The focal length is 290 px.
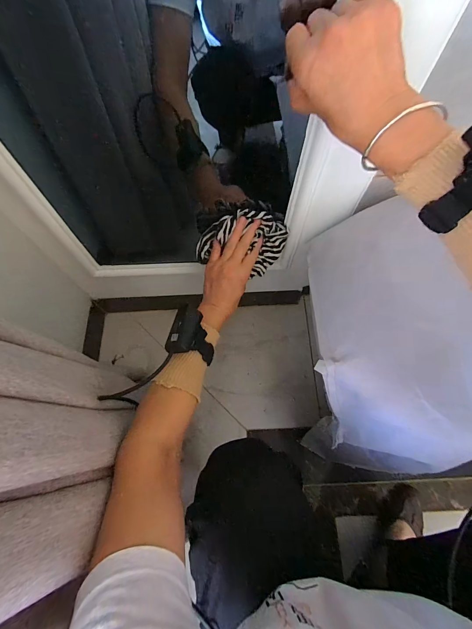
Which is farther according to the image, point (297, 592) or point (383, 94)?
point (297, 592)

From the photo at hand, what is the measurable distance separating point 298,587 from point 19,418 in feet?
0.958

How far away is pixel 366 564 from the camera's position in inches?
22.93

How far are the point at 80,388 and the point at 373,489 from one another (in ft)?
2.077

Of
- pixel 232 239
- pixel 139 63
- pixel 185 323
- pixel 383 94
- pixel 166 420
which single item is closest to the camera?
pixel 383 94

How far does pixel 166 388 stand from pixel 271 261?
10.92 inches

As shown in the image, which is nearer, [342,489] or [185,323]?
[185,323]

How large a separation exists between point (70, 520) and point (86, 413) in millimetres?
100

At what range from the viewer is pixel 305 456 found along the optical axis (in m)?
0.681

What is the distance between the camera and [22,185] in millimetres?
390

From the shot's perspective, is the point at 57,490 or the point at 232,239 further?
the point at 232,239

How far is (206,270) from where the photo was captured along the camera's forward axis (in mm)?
488

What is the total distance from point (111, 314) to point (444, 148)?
2.514 ft

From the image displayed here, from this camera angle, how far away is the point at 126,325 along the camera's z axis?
0.798 meters

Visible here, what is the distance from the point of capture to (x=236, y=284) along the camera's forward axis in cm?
47.8

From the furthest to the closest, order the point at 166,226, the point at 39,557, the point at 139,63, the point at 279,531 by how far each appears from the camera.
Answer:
the point at 166,226 → the point at 279,531 → the point at 139,63 → the point at 39,557

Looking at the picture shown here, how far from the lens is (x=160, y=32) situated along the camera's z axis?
1.839 ft

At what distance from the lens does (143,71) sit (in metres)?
0.563

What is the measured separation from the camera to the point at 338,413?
0.386 meters

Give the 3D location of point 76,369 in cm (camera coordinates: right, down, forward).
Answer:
(-19.1, 6.6, 34.6)

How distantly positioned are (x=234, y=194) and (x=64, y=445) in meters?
0.451

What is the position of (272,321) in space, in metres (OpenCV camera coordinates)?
(0.095, 0.018, 0.760)

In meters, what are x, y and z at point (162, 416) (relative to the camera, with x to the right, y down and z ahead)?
(-0.089, 0.125, 0.354)
